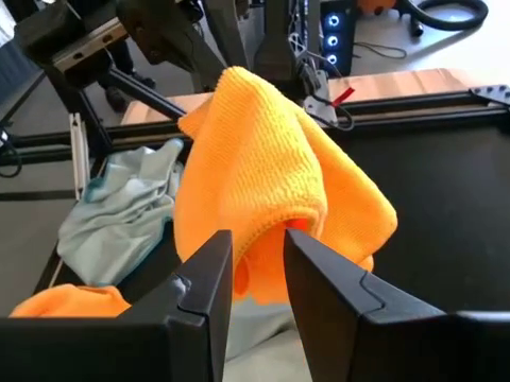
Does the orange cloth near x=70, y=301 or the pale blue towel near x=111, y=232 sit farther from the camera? pale blue towel
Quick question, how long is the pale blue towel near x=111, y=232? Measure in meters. 0.275
